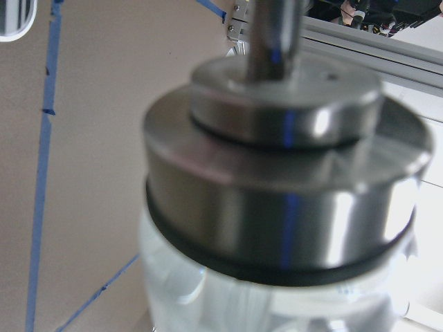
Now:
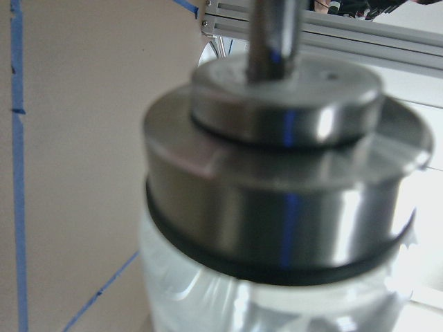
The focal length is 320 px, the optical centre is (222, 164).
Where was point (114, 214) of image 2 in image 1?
[126, 212]
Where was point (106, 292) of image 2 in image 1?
[110, 287]
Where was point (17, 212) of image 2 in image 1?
[37, 209]
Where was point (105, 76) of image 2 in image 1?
[132, 78]
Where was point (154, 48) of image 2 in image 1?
[180, 52]
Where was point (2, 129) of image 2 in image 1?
[31, 129]
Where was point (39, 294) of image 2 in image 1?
[48, 288]
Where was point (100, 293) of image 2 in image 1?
[104, 288]
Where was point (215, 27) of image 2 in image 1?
[241, 32]
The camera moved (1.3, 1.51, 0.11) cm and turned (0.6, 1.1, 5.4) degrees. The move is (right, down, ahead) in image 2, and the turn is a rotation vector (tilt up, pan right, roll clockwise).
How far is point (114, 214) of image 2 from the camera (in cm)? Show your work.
Same point in image 1: (126, 212)
Lens distortion: small
Corrected for the turn = (126, 212) rotated by (-0.6, -1.1, -5.4) degrees = (124, 225)
Disparity in y = 225 - 214 = 11 px
Pixels from centre = 225 - 164 = 61 px
Depth = (focal length * move down - pixels from centre * move ahead) / disparity = (320 * 1.51 - 61 * 0.11) / 11 = (483.2 - 6.71) / 11 = 476.49 / 11 = 43.3 cm
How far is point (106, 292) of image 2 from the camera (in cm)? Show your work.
Same point in image 1: (110, 287)
Lens distortion: small
Corrected for the turn = (110, 287) rotated by (-0.6, -1.1, -5.4) degrees = (115, 302)
Disparity in y = 302 - 292 = 10 px
Pixels from centre = 302 - 164 = 138 px
Depth = (focal length * move down - pixels from centre * move ahead) / disparity = (320 * 1.51 - 138 * 0.11) / 10 = (483.2 - 15.18) / 10 = 468.02 / 10 = 46.8 cm
